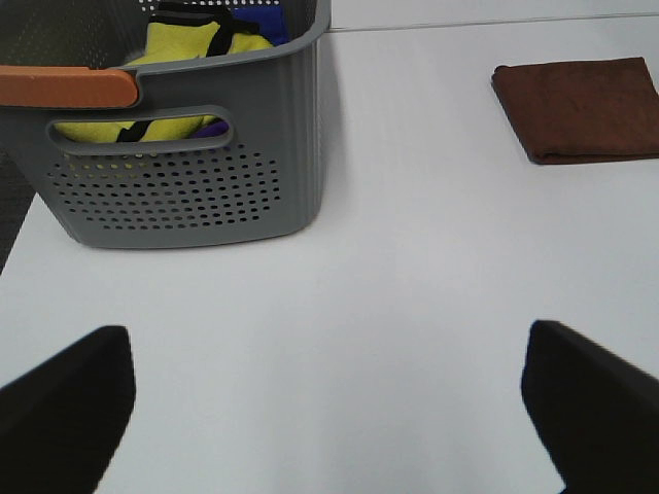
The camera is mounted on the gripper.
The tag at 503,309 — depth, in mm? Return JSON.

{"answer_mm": null}

Which of these is closer to the viewer: the surface at 419,110 or the grey basket at 191,174? Return JSON.

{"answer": "grey basket at 191,174"}

